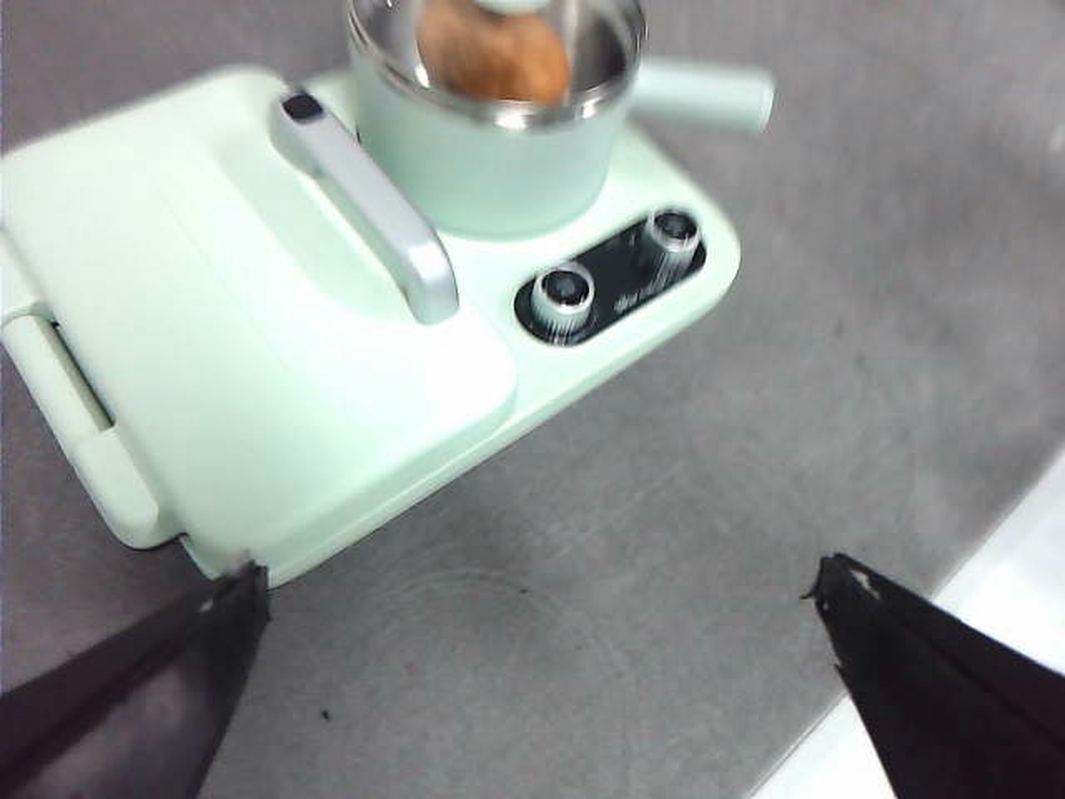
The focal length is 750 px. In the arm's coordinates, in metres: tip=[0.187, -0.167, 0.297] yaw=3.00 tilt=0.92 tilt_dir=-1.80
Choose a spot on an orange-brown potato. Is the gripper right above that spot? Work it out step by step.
Orange-brown potato: at (495, 59)
Spot straight below the gripper: (485, 770)
Offset right in the image ≈ -0.013 m
Offset up in the image ≈ 0.313 m
Image right, in the arm's axes = (cos(yaw), sin(yaw)) = (cos(3.00), sin(3.00)) = (-0.990, 0.141)
Image up, in the arm's axes = (-sin(yaw), cos(yaw)) = (-0.141, -0.990)
Move = offset right × image right + offset up × image up = -0.013 × (-0.990, 0.141) + 0.313 × (-0.141, -0.990) = (-0.031, -0.312) m
Target = tip + move = (0.187, -0.167) + (-0.031, -0.312) = (0.156, -0.479) m
Distance to move = √((-0.031)² + (-0.312)²) = 0.314 m
Lined up (within 0.02 m)? 0.314 ≥ 0.02, so no
